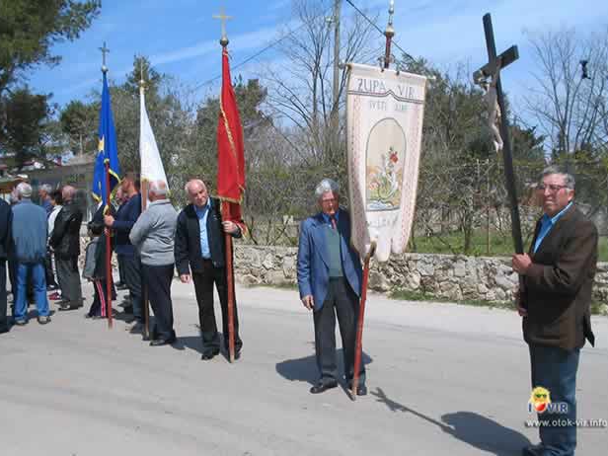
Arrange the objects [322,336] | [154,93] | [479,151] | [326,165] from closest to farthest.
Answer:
[322,336] < [326,165] < [479,151] < [154,93]

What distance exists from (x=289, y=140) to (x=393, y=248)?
17.0 metres

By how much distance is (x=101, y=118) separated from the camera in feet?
27.9

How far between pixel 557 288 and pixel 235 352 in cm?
396

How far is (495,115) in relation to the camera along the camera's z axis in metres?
3.56

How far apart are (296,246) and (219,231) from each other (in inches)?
210

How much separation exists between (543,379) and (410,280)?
242 inches

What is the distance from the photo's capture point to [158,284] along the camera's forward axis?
6977 millimetres

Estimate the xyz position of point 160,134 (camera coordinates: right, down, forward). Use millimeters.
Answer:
(-6878, -4467, 27063)

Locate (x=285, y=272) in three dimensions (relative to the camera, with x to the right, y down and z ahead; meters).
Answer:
(-0.37, 0.90, 11.35)

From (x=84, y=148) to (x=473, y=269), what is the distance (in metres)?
32.4

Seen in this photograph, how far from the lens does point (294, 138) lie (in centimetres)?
2148

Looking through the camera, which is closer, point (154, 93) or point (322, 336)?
point (322, 336)

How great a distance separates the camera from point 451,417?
4497 mm

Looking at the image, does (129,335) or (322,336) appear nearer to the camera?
(322,336)

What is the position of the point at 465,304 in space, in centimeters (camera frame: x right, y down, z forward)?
(253, 120, 889)

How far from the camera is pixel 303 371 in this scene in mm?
5774

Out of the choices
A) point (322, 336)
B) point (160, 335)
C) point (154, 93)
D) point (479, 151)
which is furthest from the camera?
point (154, 93)

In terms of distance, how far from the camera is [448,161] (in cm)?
1010

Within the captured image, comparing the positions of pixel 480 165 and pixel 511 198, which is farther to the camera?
pixel 480 165

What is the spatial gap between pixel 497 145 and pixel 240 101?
88.1 feet

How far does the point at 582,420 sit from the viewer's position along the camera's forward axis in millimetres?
4342

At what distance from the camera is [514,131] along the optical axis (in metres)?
20.8
